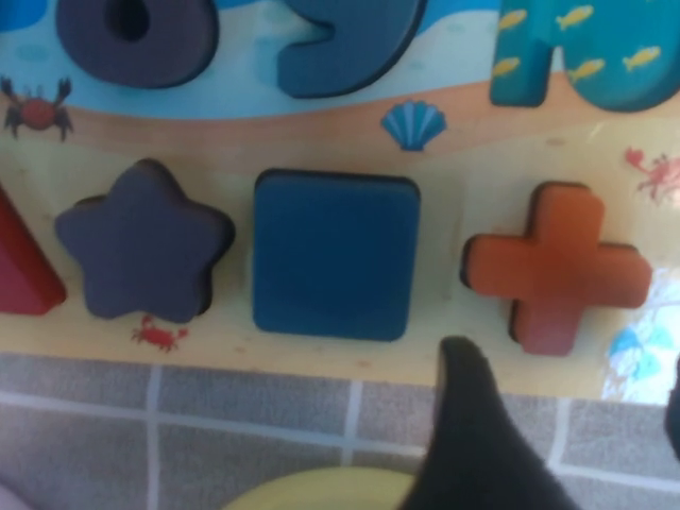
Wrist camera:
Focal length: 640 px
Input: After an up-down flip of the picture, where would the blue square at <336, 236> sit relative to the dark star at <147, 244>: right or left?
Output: right
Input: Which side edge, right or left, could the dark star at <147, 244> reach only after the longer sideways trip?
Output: right
